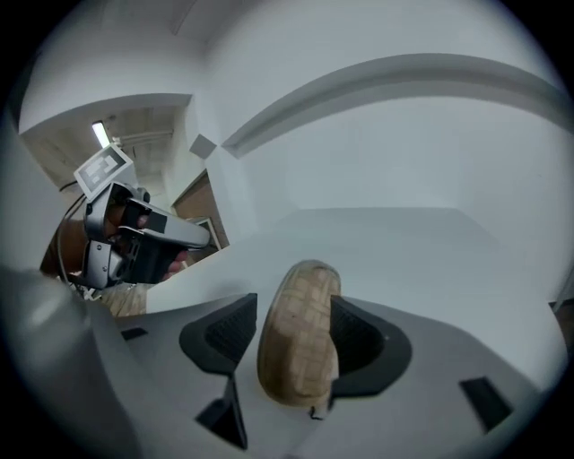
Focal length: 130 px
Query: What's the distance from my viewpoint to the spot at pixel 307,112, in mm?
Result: ~730 mm
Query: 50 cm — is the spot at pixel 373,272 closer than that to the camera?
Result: yes
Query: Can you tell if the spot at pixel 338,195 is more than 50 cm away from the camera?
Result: yes
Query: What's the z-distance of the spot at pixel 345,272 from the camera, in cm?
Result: ~30.8 cm
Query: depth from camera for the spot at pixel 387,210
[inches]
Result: ~25.2 in
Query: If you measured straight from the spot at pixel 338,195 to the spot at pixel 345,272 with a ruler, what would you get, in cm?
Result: ~65.9 cm
